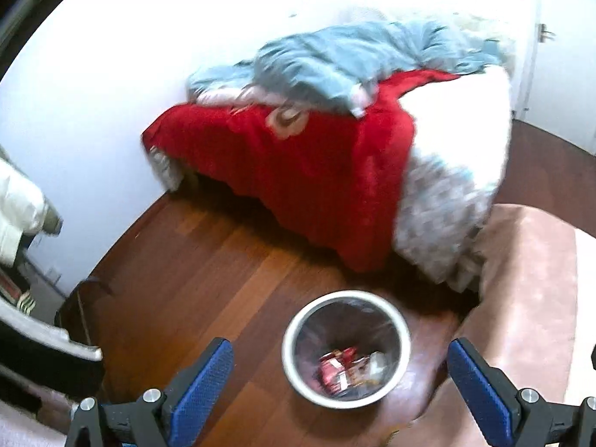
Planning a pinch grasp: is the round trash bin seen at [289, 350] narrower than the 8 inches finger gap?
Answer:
No.
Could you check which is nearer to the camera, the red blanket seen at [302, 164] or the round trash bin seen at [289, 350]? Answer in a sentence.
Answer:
Of the red blanket seen at [302, 164] and the round trash bin seen at [289, 350], the lower depth value goes to the round trash bin.
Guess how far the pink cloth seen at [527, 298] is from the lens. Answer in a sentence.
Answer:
The distance between the lens and the pink cloth seen at [527, 298] is 346 millimetres.
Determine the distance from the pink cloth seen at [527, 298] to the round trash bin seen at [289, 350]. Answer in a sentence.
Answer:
The direct distance between the pink cloth seen at [527, 298] and the round trash bin seen at [289, 350] works out to 452 millimetres.
